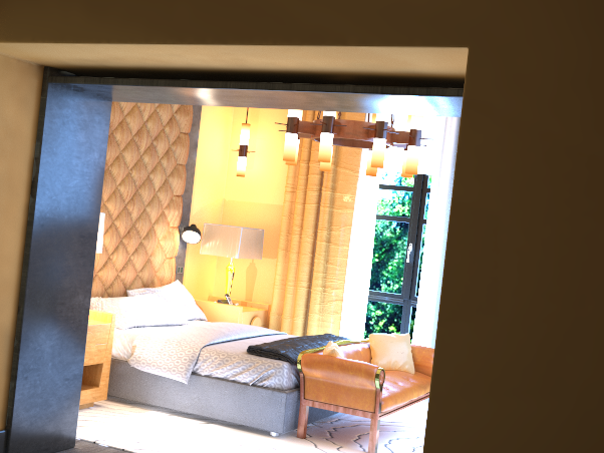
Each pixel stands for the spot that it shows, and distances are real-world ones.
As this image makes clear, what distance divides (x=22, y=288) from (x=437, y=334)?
8.32 feet

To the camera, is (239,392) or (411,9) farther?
(239,392)

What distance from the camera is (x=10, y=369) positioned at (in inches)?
190

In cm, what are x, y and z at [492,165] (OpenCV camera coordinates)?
(69, -22, 325)

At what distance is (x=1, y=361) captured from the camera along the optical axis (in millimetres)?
4752

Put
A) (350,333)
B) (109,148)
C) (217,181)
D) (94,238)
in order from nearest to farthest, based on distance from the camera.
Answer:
1. (94,238)
2. (109,148)
3. (350,333)
4. (217,181)

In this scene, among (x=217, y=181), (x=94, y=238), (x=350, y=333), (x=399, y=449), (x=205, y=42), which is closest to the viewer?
(x=205, y=42)

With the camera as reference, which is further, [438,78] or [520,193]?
[438,78]

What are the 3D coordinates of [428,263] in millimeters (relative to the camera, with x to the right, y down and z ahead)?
(1163, 337, 8192)

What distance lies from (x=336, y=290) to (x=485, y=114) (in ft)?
17.4

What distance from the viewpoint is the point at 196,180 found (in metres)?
8.68

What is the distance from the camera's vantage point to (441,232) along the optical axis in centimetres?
808

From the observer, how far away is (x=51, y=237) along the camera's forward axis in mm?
4964

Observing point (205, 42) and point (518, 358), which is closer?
point (518, 358)

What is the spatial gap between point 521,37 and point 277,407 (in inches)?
142

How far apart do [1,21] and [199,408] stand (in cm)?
321

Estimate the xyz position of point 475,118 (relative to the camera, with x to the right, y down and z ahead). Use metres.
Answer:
(0.63, -0.39, 3.28)

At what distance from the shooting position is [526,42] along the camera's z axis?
10.6 ft

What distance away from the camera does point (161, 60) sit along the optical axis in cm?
427

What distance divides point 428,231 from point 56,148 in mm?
4153

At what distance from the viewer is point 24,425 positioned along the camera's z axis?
193 inches

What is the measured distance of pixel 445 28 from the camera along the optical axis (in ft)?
11.0

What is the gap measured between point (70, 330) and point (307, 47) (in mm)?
2494
